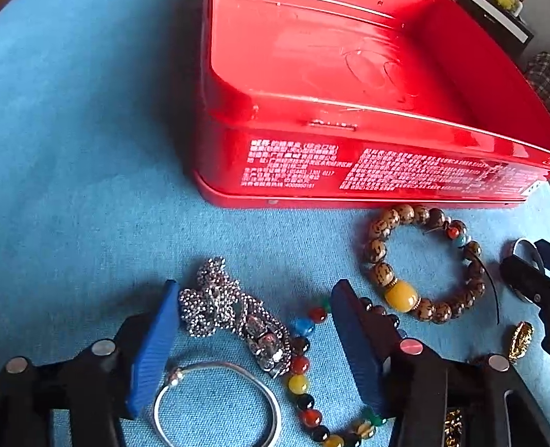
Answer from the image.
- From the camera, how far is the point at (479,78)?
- ~22.7 cm.
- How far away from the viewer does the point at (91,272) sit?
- ~11.6 cm.
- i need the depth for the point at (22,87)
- ~14.6 cm.
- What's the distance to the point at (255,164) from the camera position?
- ~11.6 cm.
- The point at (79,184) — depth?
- ~13.1 cm.
